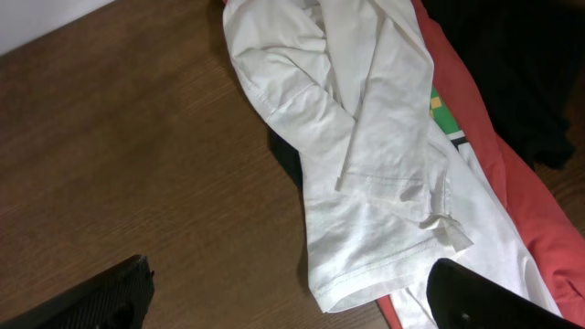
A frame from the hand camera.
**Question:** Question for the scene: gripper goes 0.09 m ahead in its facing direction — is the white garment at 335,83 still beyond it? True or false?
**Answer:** true

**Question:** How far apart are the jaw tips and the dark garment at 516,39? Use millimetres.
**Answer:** 353

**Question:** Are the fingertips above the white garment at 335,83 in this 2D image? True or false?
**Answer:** false

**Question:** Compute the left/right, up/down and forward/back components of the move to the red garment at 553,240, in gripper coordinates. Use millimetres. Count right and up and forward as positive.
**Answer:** (236, -102, 141)

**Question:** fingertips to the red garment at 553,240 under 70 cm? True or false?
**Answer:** true

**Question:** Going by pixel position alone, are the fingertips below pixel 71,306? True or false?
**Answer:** false

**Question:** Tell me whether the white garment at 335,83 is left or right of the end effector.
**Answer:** right

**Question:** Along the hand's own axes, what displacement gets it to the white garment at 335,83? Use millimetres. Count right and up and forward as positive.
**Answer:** (41, 25, 207)

